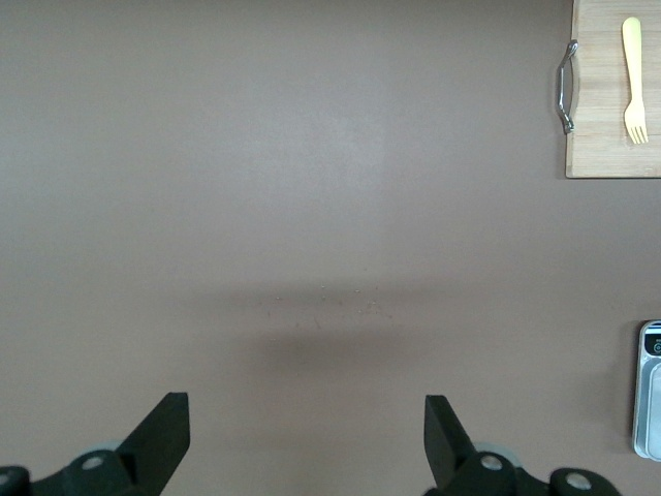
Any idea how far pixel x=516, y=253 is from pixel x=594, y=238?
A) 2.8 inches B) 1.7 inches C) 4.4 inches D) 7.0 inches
C) 4.4 inches
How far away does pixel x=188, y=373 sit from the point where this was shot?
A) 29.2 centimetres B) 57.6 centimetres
B) 57.6 centimetres
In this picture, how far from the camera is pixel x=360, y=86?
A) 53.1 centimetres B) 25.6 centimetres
A) 53.1 centimetres
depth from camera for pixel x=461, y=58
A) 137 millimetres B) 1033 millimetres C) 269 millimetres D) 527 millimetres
D) 527 millimetres
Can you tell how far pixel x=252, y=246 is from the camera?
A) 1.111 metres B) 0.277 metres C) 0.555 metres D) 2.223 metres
C) 0.555 metres
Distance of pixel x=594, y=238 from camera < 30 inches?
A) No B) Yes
B) Yes
